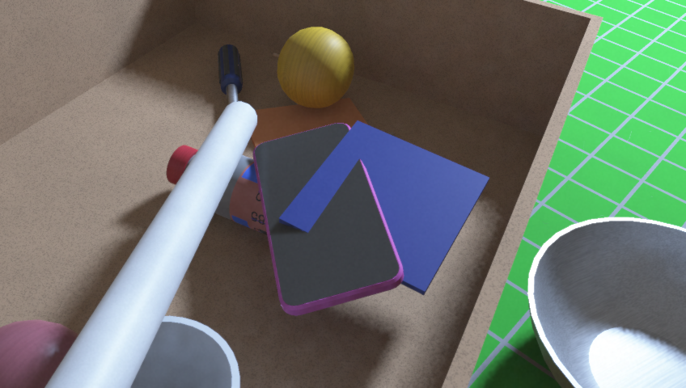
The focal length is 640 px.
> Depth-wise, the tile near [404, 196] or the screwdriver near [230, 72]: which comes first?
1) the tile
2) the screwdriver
1
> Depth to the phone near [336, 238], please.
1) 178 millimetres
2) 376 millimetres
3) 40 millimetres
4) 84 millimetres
2
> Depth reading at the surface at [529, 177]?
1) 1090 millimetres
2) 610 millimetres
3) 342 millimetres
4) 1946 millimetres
3
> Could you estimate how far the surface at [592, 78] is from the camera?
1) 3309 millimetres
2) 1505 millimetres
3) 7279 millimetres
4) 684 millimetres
4
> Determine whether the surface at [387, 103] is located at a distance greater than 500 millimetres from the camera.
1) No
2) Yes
2
